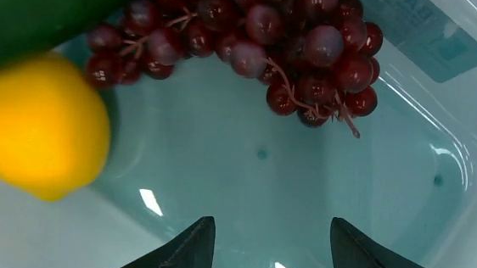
### Suppose a hand presses on the camera-view left side of the cucumber and shoves it sideways; will the cucumber go toward the gripper or away from the gripper?
toward the gripper

### Is it wrong to say the grapes at x=280, y=35 isn't to the left of the lemon?
no

### If a marble started at the cucumber and rolled straight toward the right edge of the photo, would it cross the photo's centre line?
yes

### If the gripper were directly over the lemon but should be over the grapes at x=280, y=35, which way should it shift to correct the error, right or left?
right

### If you spun the picture half a turn, which of the grapes at x=280, y=35 or the lemon would sit higher in the frame?
the lemon

